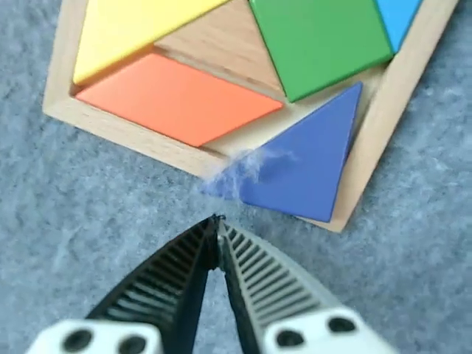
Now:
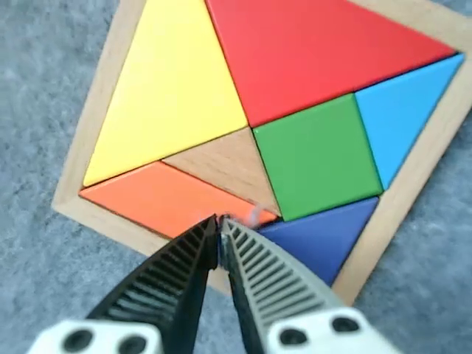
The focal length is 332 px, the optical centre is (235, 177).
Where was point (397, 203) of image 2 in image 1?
[412, 63]
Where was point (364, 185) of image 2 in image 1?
[375, 44]
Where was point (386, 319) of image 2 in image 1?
[400, 200]
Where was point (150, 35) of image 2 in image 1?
out of view
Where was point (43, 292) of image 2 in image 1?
[44, 203]
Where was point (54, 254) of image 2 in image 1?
[52, 161]
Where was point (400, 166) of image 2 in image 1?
[414, 18]
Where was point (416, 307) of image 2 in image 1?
[432, 184]
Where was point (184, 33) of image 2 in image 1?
out of view
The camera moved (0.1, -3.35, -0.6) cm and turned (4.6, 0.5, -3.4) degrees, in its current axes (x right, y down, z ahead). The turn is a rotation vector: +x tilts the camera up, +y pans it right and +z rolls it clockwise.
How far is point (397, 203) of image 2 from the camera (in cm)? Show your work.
Match in image 1: (412, 63)
Lens distortion: small
Without the rotation = (412, 63) rotated by (-4.6, -0.5, 3.4) degrees = (410, 103)
Shift in y = 103 - 203 = -100 px
Pixels from centre = 103 - 177 = -74 px
Depth = (focal length × move down - pixels from centre × move ahead) / shift = (332 × (-3.35) - (-74) × (-0.6)) / (-100) = (-1112.2 - 44.4) / (-100) = -1156.6 / (-100) = 11.6 cm
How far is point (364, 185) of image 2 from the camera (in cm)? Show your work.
Match in image 1: (375, 44)
Lens distortion: small
Without the rotation = (375, 44) rotated by (-4.6, -0.5, 3.4) degrees = (374, 83)
Shift in y = 83 - 185 = -102 px
Pixels from centre = 83 - 177 = -94 px
Depth = (focal length × move down - pixels from centre × move ahead) / shift = (332 × (-3.35) - (-94) × (-0.6)) / (-102) = (-1112.2 - 56.4) / (-102) = -1168.6 / (-102) = 11.5 cm
